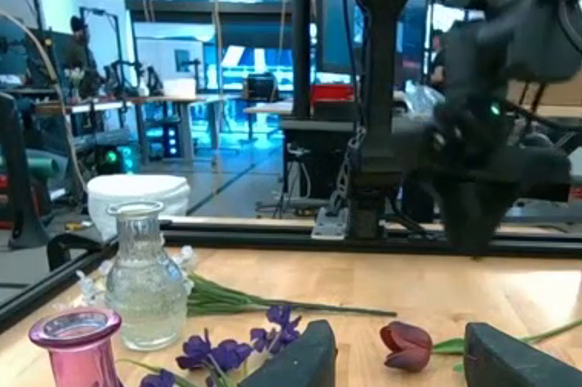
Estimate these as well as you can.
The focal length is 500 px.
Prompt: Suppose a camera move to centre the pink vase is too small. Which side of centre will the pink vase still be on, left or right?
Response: Left.

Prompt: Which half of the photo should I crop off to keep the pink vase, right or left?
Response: Right.

